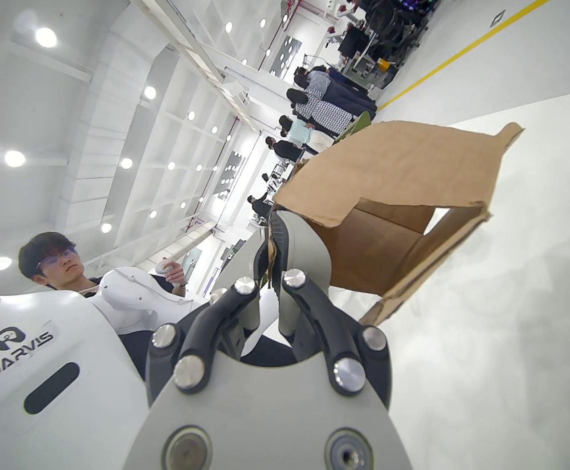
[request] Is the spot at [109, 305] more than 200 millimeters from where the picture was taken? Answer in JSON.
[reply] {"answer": true}
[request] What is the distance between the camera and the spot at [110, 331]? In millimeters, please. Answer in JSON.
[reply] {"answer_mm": 337}
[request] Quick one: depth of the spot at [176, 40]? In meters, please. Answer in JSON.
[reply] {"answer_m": 3.517}
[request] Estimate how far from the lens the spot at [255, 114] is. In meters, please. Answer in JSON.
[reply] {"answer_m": 6.357}
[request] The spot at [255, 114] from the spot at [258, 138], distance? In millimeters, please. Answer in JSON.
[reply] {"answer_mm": 712}
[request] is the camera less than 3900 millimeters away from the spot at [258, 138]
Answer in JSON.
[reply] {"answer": false}
